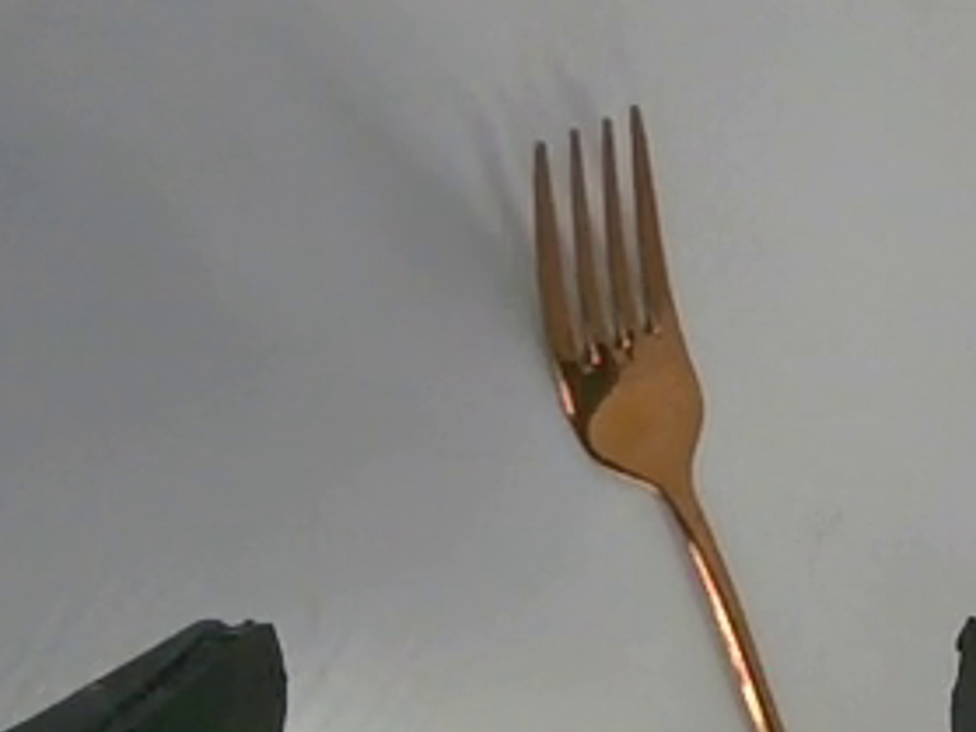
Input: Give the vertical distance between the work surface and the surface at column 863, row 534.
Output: Its height is 0.000 metres.
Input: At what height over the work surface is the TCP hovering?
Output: The tips are 0.071 metres up.
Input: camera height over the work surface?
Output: The camera is at 0.201 metres.
